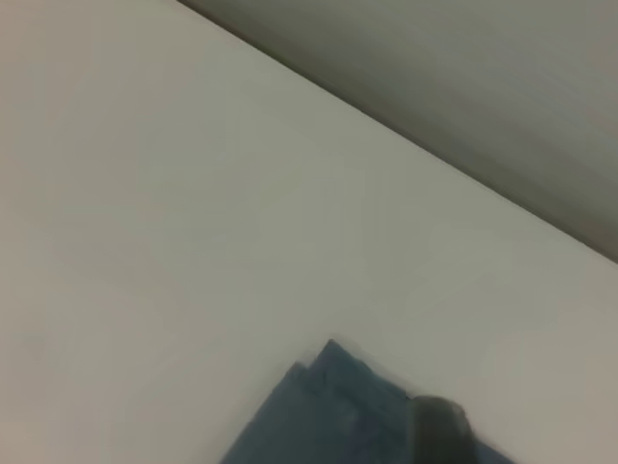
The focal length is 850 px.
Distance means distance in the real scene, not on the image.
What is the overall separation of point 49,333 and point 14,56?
0.961ft

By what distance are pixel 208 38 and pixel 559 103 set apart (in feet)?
1.098

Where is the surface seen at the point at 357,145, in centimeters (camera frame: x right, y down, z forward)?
(4.3, -7.7, 75.9)

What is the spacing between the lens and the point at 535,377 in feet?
2.128

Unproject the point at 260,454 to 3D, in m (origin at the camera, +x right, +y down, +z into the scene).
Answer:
(-0.035, 0.161, 0.619)

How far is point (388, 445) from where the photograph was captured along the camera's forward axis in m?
0.621

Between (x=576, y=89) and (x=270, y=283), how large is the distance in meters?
0.285

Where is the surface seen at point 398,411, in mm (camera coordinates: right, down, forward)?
(66, 133, 634)

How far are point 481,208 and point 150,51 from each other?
0.344m

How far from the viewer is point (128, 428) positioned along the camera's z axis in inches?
24.82

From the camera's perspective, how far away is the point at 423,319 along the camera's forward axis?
2.208 feet

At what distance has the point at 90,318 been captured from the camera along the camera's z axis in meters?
0.673

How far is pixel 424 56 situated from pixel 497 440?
335 mm

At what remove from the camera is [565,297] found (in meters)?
0.681

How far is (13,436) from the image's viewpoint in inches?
24.76

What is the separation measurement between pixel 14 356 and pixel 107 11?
14.17 inches

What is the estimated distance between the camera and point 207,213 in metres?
0.722

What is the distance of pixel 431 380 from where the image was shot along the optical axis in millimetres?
647
